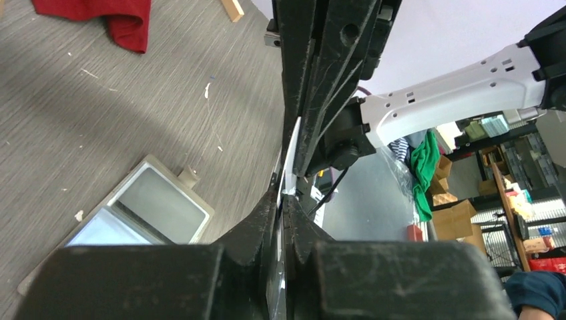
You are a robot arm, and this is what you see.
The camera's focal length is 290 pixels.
(1) Determine whether the spot at pixel x=473, y=167 or the spot at pixel x=277, y=39 is closer to the camera.
Solution: the spot at pixel x=277, y=39
(2) Determine whether the spot at pixel x=528, y=27 or the spot at pixel x=526, y=103 is closer to the camera.
Solution: the spot at pixel x=526, y=103
(3) Determine whether the spot at pixel x=142, y=87 or the spot at pixel x=348, y=69 is closer to the camera.
Solution: the spot at pixel x=348, y=69
(4) Quick one: depth of the spot at pixel x=283, y=219? Answer in meters.
Solution: 0.105 m
(5) Using depth, how far is the spot at pixel x=142, y=87 from the spot at pixel x=528, y=27? Answer in meters.
Solution: 0.697 m
